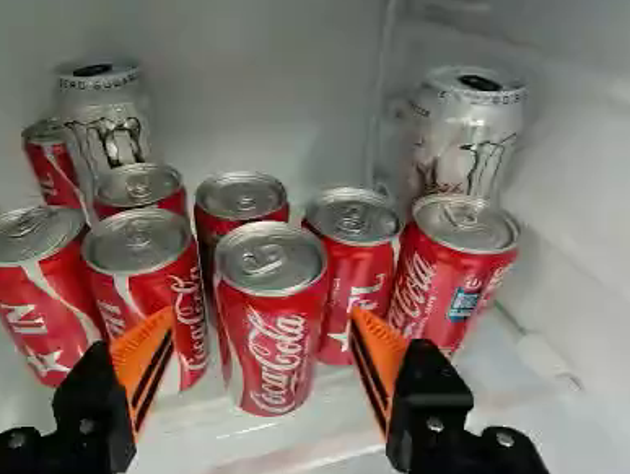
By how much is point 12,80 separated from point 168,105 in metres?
0.121

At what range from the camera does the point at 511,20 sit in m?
0.269

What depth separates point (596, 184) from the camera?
0.238m

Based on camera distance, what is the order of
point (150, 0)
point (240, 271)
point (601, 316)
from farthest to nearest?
point (150, 0) > point (601, 316) > point (240, 271)

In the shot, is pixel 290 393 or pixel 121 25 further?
pixel 121 25

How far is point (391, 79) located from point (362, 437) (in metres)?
0.313

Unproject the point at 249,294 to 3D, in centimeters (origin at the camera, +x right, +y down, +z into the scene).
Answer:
(-2.8, 2.5, 16.4)

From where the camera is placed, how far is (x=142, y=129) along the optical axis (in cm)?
25.1

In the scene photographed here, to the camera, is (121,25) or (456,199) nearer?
(456,199)

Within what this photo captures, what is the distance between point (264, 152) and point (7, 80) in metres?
0.225

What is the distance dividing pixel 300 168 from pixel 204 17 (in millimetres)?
167

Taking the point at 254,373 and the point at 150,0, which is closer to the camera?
the point at 254,373

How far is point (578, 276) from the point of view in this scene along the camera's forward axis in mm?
255

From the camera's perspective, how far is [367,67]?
1.264ft

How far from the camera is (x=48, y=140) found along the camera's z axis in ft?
0.874

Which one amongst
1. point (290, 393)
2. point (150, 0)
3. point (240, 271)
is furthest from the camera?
point (150, 0)

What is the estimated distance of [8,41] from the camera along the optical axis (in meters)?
0.262

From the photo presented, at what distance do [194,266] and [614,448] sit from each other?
0.269m

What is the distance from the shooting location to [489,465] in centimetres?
11.6

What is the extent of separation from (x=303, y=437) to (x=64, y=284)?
0.152 meters

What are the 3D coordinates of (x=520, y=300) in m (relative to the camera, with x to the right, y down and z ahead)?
(0.143, 0.045, 0.296)

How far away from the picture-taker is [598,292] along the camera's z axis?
0.246m

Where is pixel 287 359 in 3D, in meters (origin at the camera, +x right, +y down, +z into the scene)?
(-0.014, 0.060, 0.190)
